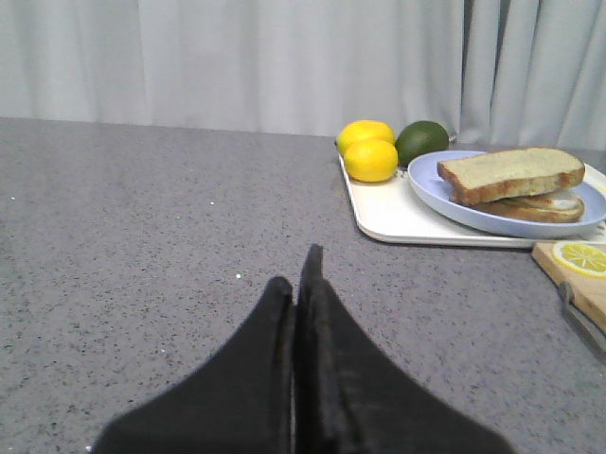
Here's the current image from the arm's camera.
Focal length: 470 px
Of point [328, 436] and point [413, 27], the one sitting further away is point [413, 27].
In camera coordinates, point [375, 327] has a depth of 36.5 cm.
From the viewpoint of this photo, point [256, 113] is 76.9 cm away.
The distance from point [413, 27] to point [313, 213] is 37.7 cm.
The camera is separated from point [133, 74] by 73.0 cm.
Seen from the camera, point [313, 213] lies at a depth of 53.2 cm.
The camera is separated from point [503, 340] by 36.0 cm.
